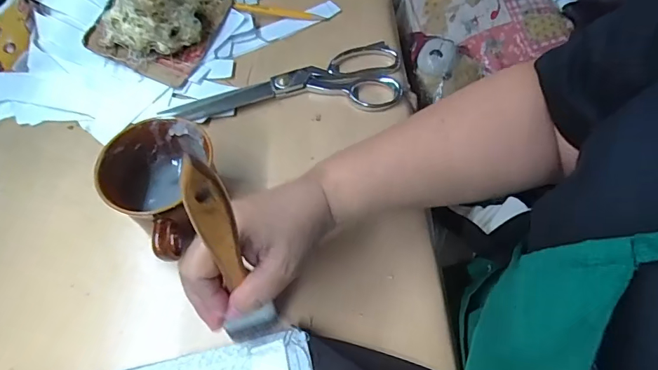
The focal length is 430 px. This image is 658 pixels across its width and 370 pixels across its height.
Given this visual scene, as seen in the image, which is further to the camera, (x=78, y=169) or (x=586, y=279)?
(x=78, y=169)

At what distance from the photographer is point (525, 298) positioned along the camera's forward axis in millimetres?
205

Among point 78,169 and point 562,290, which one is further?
point 78,169

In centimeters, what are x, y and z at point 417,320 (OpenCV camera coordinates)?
(6.6, 10.2, 32.4)

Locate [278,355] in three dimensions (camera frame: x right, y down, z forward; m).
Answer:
(-0.036, 0.123, 0.309)

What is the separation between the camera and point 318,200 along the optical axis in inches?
11.05

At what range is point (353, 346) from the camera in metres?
0.31

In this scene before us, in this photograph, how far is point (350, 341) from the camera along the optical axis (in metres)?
0.31

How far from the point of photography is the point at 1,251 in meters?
0.37

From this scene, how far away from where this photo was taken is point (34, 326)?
33.4 centimetres

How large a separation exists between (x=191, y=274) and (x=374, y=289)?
0.14 meters

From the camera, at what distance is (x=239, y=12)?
0.48m

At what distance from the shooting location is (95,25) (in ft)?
1.45

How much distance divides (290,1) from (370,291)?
14.50 inches

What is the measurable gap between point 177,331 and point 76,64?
301mm

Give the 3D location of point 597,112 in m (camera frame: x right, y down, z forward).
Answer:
(0.150, -0.041, 0.241)

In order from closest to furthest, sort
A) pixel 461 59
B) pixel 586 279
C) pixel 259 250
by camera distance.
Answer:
pixel 586 279 → pixel 259 250 → pixel 461 59

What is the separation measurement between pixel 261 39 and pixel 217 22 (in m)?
0.05

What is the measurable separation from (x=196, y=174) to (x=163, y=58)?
30.0cm

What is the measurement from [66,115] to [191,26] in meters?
0.15

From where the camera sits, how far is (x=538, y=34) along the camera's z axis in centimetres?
50.2

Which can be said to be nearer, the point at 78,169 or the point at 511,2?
the point at 78,169

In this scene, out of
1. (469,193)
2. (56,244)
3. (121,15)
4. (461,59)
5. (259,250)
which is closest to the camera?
(259,250)
